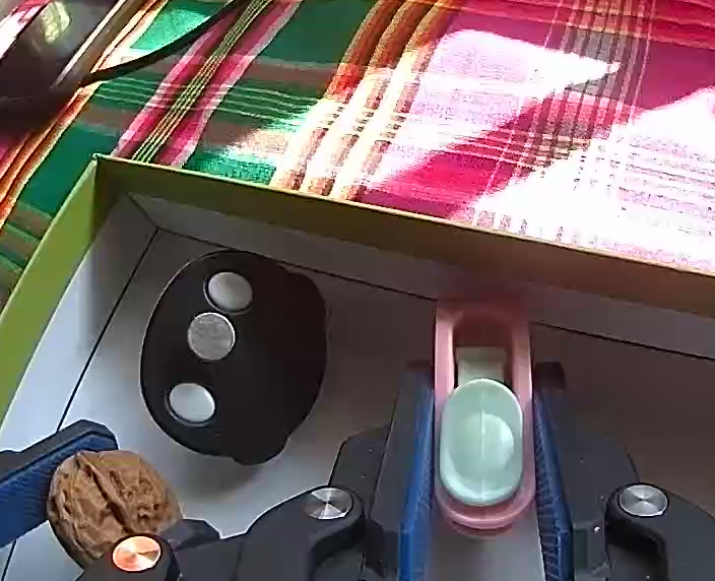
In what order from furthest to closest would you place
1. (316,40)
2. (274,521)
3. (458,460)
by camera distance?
(316,40) → (458,460) → (274,521)

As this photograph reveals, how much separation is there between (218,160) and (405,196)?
0.212ft

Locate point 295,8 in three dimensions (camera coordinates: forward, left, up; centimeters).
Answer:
(22.3, 2.7, 10.7)

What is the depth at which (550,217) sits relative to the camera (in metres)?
0.149

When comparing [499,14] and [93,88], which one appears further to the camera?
[93,88]

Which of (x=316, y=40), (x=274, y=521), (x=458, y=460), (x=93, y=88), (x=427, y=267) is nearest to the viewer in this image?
(x=274, y=521)

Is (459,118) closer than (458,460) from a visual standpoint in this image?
No

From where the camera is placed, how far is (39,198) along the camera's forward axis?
215mm

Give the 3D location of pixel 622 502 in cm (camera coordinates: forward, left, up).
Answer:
(7.6, -3.5, -3.0)

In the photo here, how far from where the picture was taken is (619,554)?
0.072 meters

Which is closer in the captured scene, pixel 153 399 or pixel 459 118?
pixel 153 399

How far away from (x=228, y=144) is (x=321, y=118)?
0.032 meters

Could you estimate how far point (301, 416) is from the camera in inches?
5.40

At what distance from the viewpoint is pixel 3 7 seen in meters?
0.341

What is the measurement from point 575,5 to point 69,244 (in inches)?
6.84

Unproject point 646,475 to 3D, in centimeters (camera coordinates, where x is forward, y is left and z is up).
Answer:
(11.4, -5.7, -3.9)

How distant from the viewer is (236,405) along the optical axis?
0.133 m

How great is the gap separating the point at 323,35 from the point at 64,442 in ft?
0.516

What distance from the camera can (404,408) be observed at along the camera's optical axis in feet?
0.347

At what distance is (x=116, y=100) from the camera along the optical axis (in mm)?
230

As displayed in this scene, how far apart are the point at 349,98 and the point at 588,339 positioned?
107 millimetres

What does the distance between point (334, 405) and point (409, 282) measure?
0.033 metres

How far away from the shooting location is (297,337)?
5.49 inches
